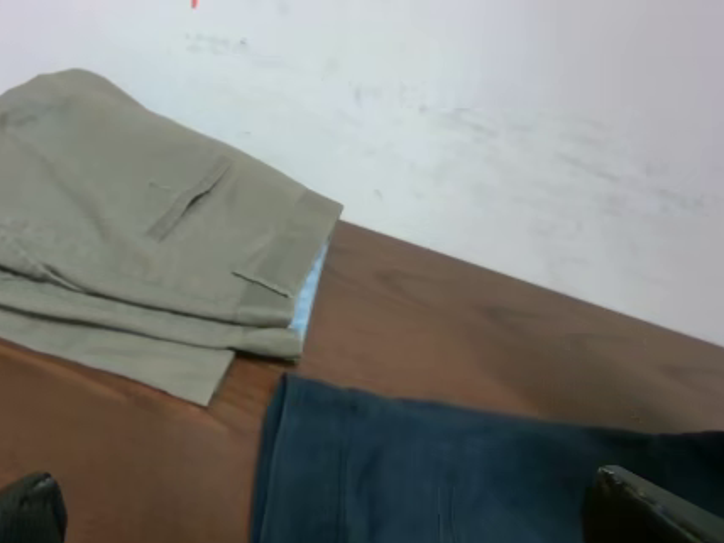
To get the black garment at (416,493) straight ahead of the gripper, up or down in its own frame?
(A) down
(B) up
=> (A) down
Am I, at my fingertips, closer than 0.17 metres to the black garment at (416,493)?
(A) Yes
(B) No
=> (B) No
